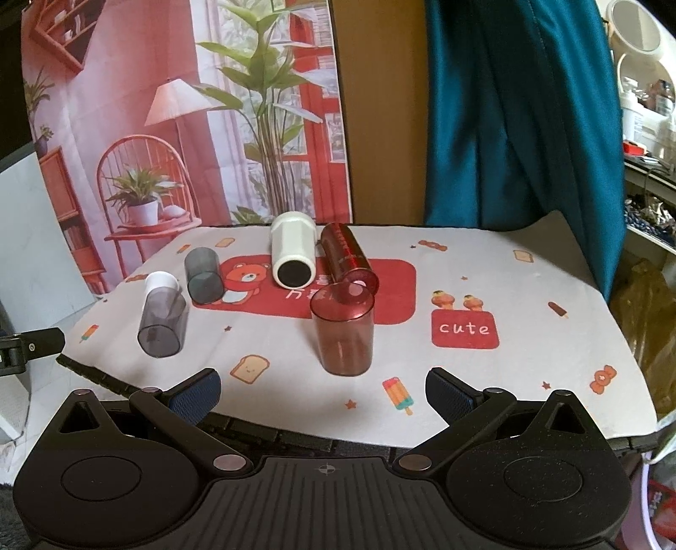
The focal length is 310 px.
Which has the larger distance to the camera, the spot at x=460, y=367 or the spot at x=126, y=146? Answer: The spot at x=126, y=146 is the farther one.
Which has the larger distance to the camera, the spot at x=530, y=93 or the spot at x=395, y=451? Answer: The spot at x=530, y=93 is the farther one.
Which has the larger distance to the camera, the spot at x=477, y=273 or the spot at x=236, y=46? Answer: The spot at x=236, y=46 is the farther one.
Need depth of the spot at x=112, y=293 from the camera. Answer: 56 centimetres or so.
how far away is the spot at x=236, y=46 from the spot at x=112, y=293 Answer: Straight line: 68 centimetres.
